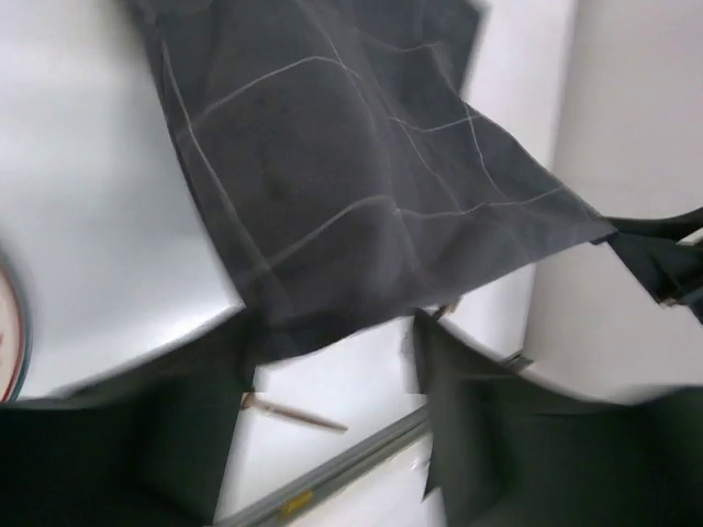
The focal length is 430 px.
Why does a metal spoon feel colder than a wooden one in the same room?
Metal conducts heat away from your hand faster than wood does.
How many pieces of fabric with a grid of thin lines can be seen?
One
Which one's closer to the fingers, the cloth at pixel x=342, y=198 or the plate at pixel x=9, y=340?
cloth
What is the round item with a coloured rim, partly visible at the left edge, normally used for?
Serving or holding food
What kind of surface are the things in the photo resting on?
They are on a smooth, shiny white surface.
